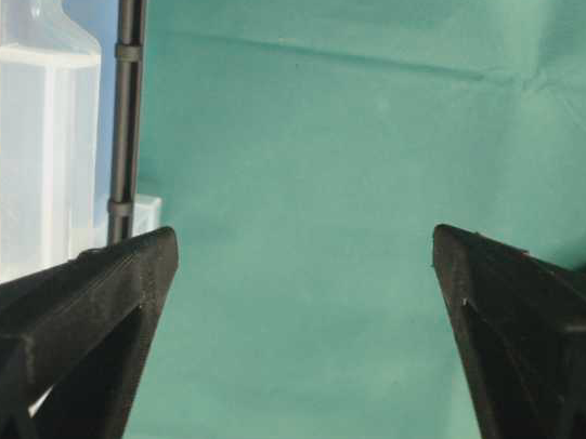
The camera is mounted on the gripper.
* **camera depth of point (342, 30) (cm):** 34
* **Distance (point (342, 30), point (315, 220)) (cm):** 10
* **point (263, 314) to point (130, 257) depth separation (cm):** 27
